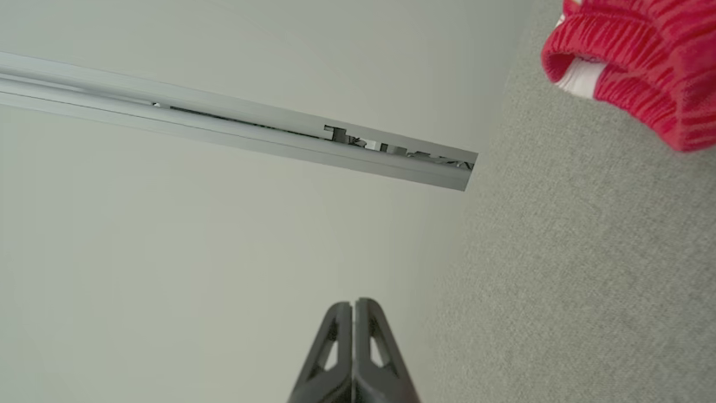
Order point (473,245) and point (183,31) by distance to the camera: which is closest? Point (473,245)
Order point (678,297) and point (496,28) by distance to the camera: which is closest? Point (678,297)
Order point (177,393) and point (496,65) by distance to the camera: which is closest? Point (496,65)
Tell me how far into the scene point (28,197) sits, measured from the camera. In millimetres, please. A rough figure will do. 667 mm
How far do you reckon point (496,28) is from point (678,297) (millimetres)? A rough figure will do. 555 mm
